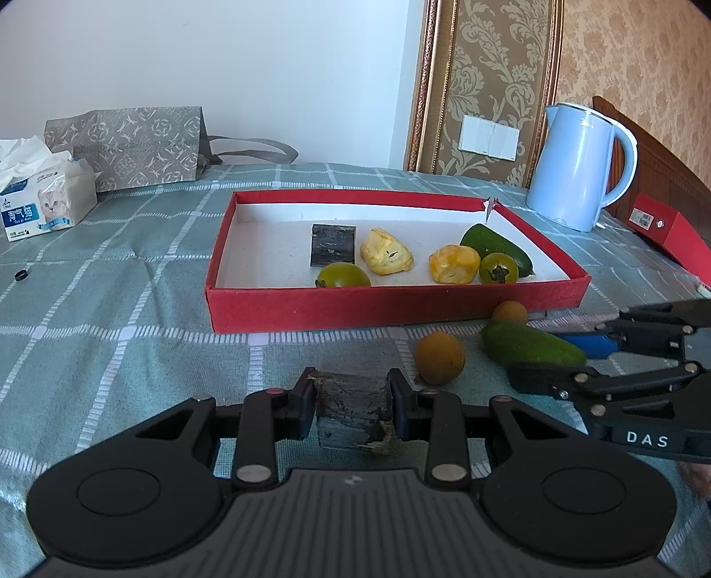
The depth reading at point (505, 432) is 2.9 inches.
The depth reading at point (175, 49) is 20.6 inches.
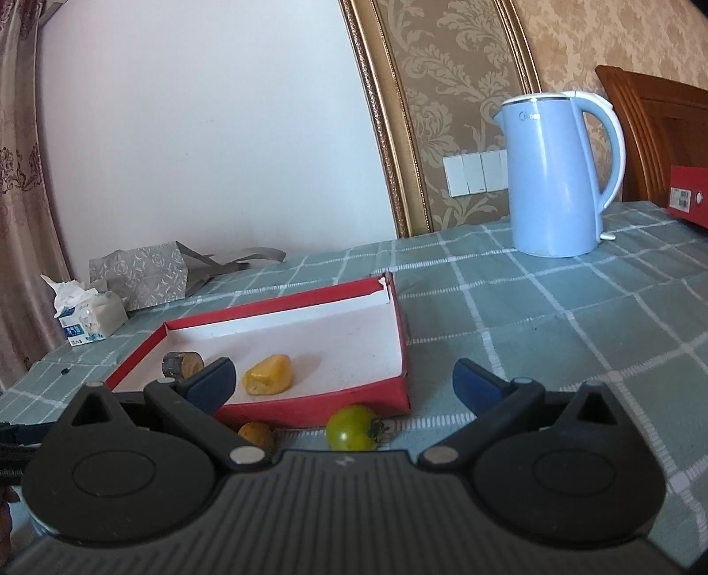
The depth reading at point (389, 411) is 8.5 inches.
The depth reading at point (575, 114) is 13.0 inches.
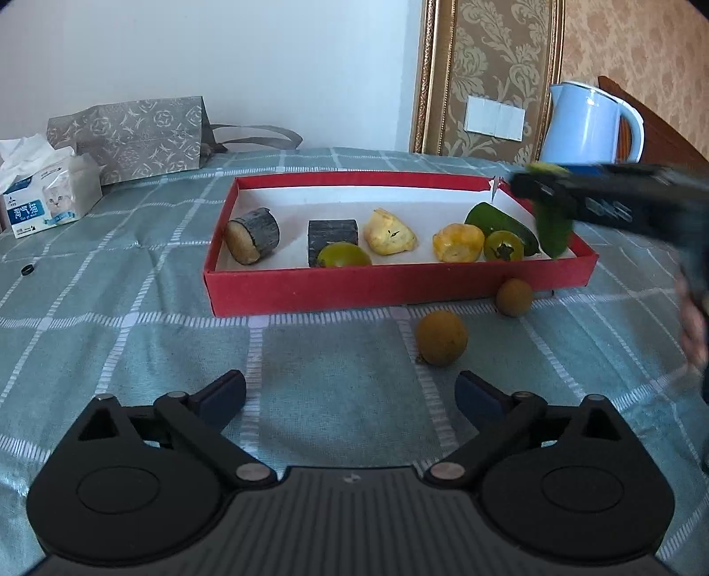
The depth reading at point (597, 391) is 6.3 inches.
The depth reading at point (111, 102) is 21.6 inches.
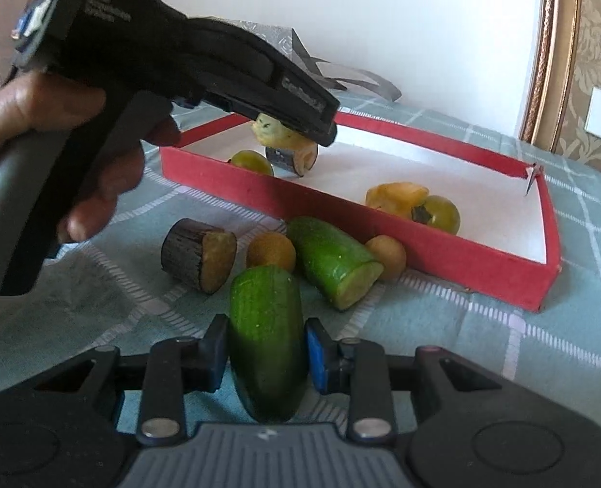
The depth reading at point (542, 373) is 6.2 inches.
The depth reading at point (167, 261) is 7.3 inches.
